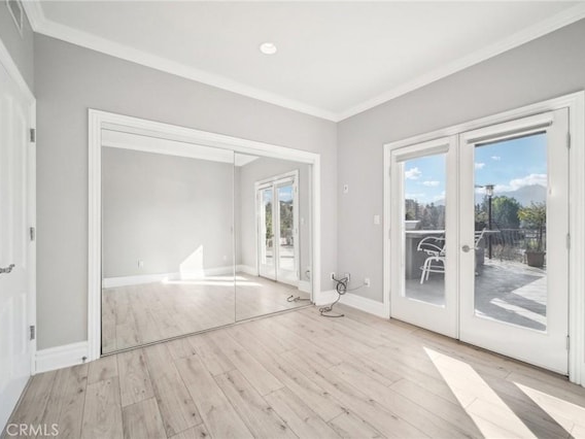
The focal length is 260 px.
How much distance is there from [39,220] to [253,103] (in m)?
2.48

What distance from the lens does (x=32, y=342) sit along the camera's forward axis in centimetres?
220

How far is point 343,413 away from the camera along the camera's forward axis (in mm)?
1720

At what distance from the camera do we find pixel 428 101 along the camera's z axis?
300 centimetres

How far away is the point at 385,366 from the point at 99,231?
112 inches

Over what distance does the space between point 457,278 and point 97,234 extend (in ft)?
11.7

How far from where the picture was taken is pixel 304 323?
330cm

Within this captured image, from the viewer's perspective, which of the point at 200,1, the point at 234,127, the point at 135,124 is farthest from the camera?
the point at 234,127

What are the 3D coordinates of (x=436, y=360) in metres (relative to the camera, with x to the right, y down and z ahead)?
(1.31, 1.28, 2.37)

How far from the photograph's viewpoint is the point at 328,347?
265 cm

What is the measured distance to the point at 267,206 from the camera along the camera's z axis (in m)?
4.29

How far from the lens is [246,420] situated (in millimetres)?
1679

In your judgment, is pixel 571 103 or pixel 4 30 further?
pixel 571 103

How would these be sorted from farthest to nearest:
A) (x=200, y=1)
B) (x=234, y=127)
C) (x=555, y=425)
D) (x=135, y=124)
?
(x=234, y=127)
(x=135, y=124)
(x=200, y=1)
(x=555, y=425)

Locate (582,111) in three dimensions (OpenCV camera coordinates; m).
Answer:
(2.26, -0.84, 1.99)

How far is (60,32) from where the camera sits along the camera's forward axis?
2.33 meters

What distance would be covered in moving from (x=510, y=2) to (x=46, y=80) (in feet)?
12.4

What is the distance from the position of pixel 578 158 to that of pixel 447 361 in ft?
6.51

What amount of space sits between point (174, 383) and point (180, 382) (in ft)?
0.14

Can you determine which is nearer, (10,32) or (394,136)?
(10,32)

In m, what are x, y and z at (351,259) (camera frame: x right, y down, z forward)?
(0.90, 0.60, 3.97)

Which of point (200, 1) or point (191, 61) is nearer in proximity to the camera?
point (200, 1)

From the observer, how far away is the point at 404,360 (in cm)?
238
